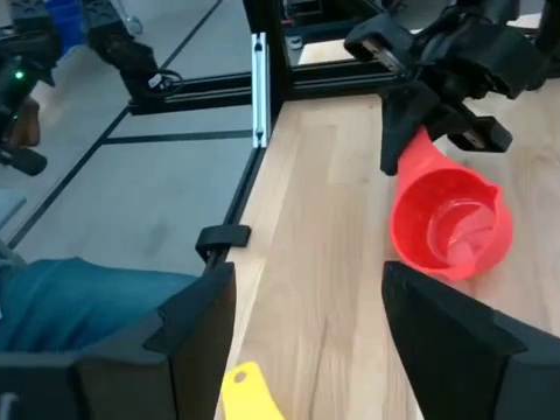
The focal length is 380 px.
The camera sees the surface at (186, 343) at a depth of 0.063 m.
As far as I can tell, the surface at (307, 188) is 0.436 m from the camera.
The distance between the lens and the surface at (183, 209) is 1.686 m.
The estimated depth of the surface at (58, 239) from the camera is 1.756 m.
